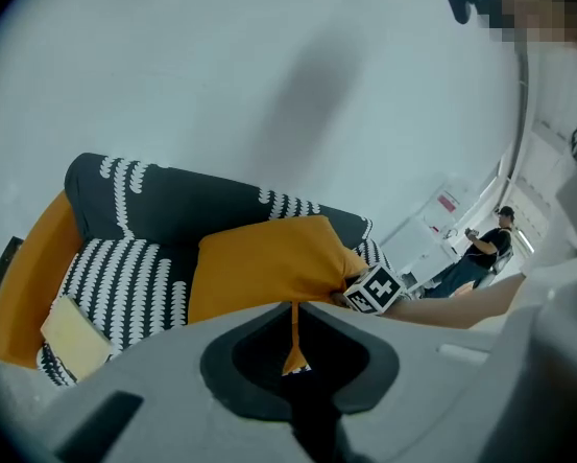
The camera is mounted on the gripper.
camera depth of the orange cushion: 41 cm
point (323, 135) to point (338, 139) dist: 7 cm
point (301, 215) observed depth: 71 cm
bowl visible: False
